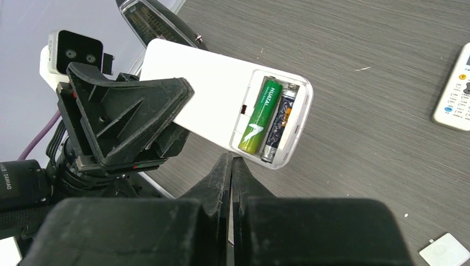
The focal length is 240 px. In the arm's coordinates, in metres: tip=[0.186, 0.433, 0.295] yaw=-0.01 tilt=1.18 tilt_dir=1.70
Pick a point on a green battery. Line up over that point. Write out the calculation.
Green battery: pixel (251, 138)
Where the gripper would land: (288, 187)
Offset right in the image: about 0.017 m (measured in the arm's xy plane; from this camera angle, the point appears left of the landing spot)
Offset up in the image: about 0.010 m
Image right, in the arm's axes = (cos(yaw), sin(yaw)) = (cos(-0.01), sin(-0.01)) = (1.000, -0.010)
Image up, in the arm's axes = (-sin(yaw), cos(yaw)) = (0.010, 1.000)
Move = offset right * image right + offset up * image up = 0.017 * (1.000, -0.010) + 0.010 * (0.010, 1.000) = (0.017, 0.010) m
Target = tip + move = (0.186, 0.433) + (0.017, 0.010) = (0.203, 0.443) m
Distance to move = sqrt(0.017^2 + 0.010^2) = 0.01972 m
Lined up before the move (within 0.02 m)? 0.01972 < 0.02, so yes
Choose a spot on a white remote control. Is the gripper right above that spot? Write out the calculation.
White remote control: pixel (451, 116)
Where the gripper would land: (288, 187)
Offset right in the image: about 0.238 m
Offset up in the image: about 0.093 m
Image right, in the arm's axes = (cos(yaw), sin(yaw)) = (cos(-0.01), sin(-0.01)) = (1.000, -0.010)
Image up, in the arm's axes = (-sin(yaw), cos(yaw)) = (0.010, 1.000)
Move = offset right * image right + offset up * image up = 0.238 * (1.000, -0.010) + 0.093 * (0.010, 1.000) = (0.239, 0.091) m
Target = tip + move = (0.186, 0.433) + (0.239, 0.091) = (0.425, 0.524) m
Distance to move = sqrt(0.239^2 + 0.091^2) = 0.256 m
Lined up (within 0.02 m)? 0.256 >= 0.02, so no
